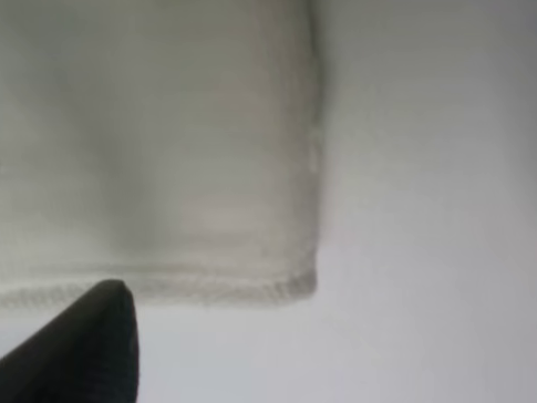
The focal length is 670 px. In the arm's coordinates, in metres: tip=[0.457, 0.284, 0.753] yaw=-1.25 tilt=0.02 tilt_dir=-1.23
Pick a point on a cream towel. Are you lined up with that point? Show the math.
Cream towel: pixel (143, 84)
Spot straight below the gripper: (340, 226)
Offset right in the image ≈ -0.040 m
Offset up in the image ≈ 0.033 m
Image right, in the arm's axes = (cos(yaw), sin(yaw)) = (cos(-1.25), sin(-1.25)) = (0.315, -0.949)
Image up, in the arm's axes = (-sin(yaw), cos(yaw)) = (0.949, 0.315)
Move = offset right × image right + offset up × image up = -0.040 × (0.315, -0.949) + 0.033 × (0.949, 0.315) = (0.019, 0.048) m
Goal = tip + move = (0.457, 0.284) + (0.019, 0.048) = (0.476, 0.332) m
Distance to move = √(0.019² + 0.048²) = 0.052 m
Lined up (within 0.02 m)? 0.052 ≥ 0.02, so no
